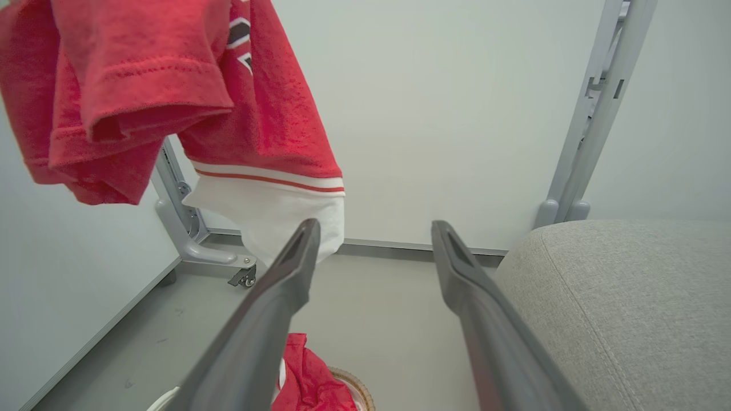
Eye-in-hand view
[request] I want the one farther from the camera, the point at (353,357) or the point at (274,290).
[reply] The point at (353,357)
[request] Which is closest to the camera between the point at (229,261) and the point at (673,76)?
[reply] The point at (673,76)
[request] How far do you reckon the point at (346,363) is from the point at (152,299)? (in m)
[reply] 0.559 m
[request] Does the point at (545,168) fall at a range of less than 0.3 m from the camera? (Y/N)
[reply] N
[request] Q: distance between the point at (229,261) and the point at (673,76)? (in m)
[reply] 1.036 m
